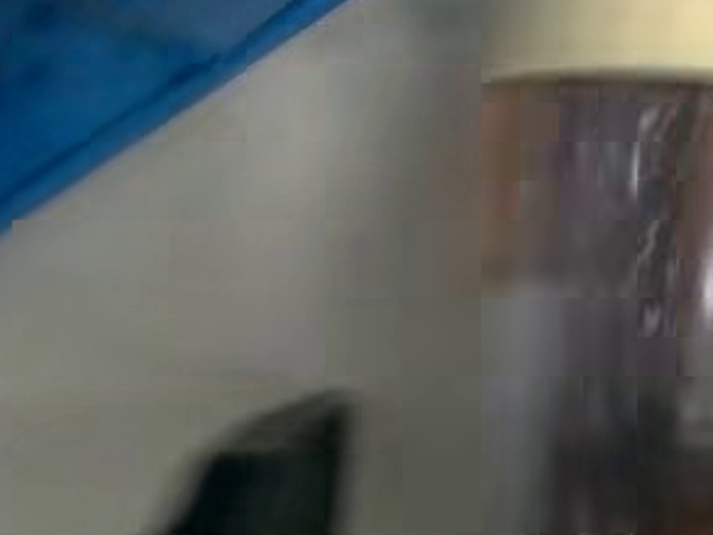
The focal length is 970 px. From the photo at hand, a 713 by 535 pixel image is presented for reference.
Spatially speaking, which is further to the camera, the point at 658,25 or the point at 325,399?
the point at 325,399

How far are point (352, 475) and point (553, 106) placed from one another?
4.4 cm

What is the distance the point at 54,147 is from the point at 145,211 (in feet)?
0.04

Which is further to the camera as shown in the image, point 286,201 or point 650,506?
point 286,201

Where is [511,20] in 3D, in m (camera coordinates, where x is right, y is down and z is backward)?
(0.014, -0.022, -0.088)

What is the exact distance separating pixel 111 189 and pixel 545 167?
0.161 feet

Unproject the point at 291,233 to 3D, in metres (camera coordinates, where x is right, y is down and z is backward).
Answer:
(-0.007, -0.004, -0.106)

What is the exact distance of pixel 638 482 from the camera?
8.2 centimetres

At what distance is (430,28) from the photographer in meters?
0.10

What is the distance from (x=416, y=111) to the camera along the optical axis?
0.338ft

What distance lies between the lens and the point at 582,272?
0.08 metres

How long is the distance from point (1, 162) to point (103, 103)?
13 millimetres

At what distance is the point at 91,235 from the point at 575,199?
5.4cm

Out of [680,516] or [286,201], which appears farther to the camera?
[286,201]

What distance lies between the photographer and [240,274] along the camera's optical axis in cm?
10.7

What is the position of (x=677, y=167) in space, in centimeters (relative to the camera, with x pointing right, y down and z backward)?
(2.7, -0.9, -8.0)

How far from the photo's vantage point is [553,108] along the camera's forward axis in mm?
86

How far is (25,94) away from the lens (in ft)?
0.34

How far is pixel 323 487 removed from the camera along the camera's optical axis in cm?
9.5

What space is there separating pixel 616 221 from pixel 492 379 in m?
0.02

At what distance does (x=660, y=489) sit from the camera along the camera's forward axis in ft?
0.27
